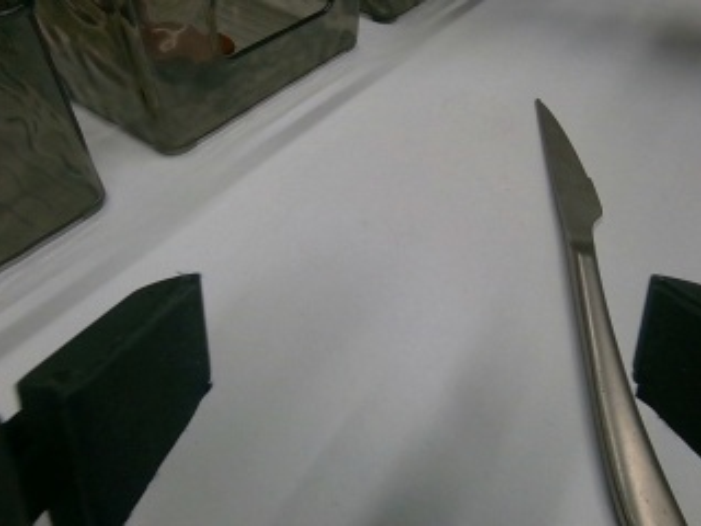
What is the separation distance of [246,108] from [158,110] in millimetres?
50

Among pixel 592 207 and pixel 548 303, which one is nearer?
pixel 548 303

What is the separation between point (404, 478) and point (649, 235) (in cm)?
15.8

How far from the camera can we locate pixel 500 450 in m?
0.143

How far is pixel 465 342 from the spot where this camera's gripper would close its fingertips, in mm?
63

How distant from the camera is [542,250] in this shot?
197 millimetres

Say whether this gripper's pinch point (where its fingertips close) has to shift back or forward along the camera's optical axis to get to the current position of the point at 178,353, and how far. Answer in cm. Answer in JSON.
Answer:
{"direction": "back", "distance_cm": 2.7}

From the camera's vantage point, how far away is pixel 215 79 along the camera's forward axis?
0.213m

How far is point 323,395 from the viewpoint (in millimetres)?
151

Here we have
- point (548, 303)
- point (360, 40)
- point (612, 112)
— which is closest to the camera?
point (548, 303)

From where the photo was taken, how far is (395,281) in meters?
0.182

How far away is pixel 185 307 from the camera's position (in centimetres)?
8.8

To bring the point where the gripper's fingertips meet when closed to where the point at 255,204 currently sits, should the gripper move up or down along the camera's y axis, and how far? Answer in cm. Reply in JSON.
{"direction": "up", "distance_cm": 3.2}

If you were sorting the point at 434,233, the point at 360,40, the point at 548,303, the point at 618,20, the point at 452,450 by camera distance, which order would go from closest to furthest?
1. the point at 452,450
2. the point at 548,303
3. the point at 434,233
4. the point at 360,40
5. the point at 618,20

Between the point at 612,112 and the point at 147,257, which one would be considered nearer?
the point at 147,257

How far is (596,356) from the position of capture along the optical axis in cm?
16.0

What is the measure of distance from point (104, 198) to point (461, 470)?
0.167 m

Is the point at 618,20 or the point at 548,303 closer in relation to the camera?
the point at 548,303

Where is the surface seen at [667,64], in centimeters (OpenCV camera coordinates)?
(22.1, -13.8, 31.6)

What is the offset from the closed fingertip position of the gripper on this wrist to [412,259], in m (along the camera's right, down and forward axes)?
(0.009, -0.009, 0.077)

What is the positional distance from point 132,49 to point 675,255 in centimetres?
23.8

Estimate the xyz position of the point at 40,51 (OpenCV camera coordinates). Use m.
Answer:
(-0.093, -0.064, 0.148)

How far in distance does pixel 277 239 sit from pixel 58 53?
0.428 ft

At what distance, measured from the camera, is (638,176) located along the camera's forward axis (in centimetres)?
23.4

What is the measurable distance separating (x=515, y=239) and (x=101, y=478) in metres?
0.174

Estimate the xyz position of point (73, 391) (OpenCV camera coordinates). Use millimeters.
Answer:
(-35, 16, 61)

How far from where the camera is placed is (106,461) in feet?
0.220
